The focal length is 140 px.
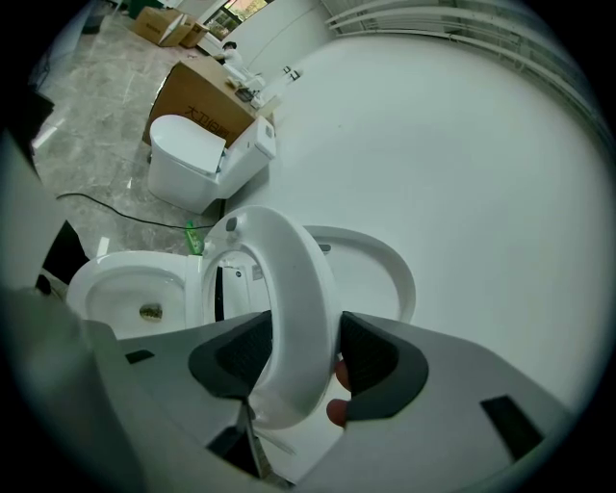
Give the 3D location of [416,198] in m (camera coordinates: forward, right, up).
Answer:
(0.340, 0.305, 0.122)

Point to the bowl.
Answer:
[126, 279]

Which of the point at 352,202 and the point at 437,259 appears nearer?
the point at 437,259

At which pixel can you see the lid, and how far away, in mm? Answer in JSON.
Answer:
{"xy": [385, 271], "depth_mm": 315}

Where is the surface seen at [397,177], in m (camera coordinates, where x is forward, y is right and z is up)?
(0.385, 0.278, 0.200)

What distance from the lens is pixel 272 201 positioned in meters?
0.690

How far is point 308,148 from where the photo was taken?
2.173 ft

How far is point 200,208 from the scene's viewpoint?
0.835 metres

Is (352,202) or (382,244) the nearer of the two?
(382,244)

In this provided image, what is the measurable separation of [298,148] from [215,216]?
2.589 feet

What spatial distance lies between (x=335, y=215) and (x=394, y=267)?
0.815 feet

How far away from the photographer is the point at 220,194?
762 mm

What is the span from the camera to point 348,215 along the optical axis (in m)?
0.444

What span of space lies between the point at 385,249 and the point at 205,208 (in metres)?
1.043

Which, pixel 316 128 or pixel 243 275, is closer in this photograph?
pixel 243 275

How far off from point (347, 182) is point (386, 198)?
0.500 feet

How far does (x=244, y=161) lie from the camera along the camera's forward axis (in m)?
0.605

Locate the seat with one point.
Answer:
(289,289)

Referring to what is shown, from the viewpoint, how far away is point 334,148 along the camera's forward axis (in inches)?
22.20

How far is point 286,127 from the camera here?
0.867 metres
